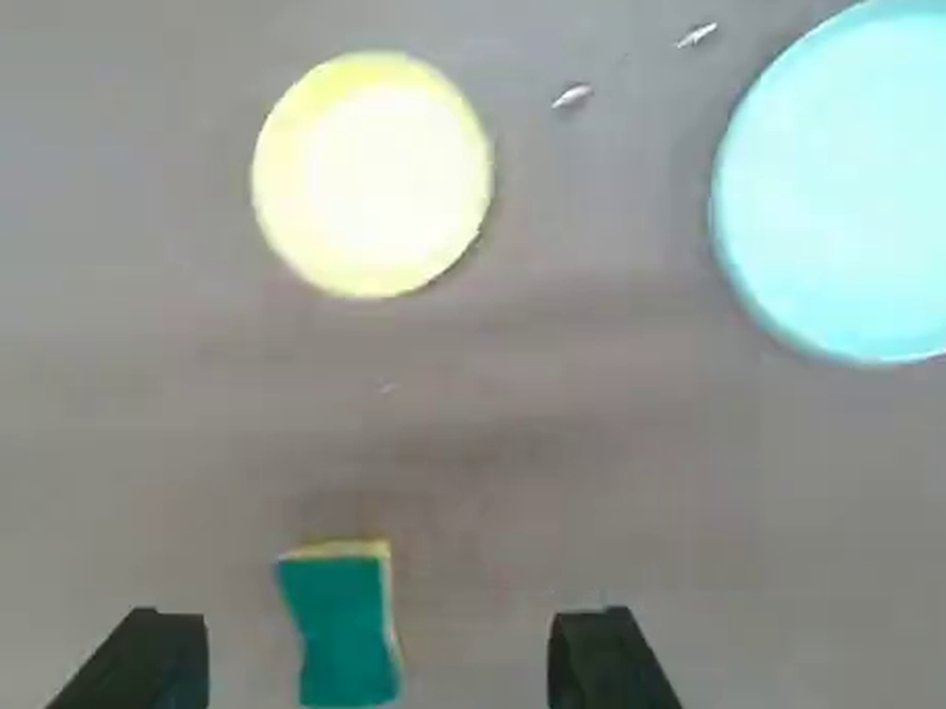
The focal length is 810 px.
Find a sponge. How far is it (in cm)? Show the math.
Location: (337, 581)
Opposite edges: (331, 543), (348, 707)
Size in the image = √((348 − 331)² + (707 − 543)²) = 165 px
Actual size ≈ 10.5 cm
Distance = focal length × actual size ÷ size in the image = 810 × 10.5 ÷ 165 = 51.5 cm
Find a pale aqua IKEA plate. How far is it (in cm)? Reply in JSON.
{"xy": [901, 198], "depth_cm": 42.1}
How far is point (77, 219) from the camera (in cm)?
47.3
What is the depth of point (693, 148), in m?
0.43
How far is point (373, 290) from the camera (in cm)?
42.0
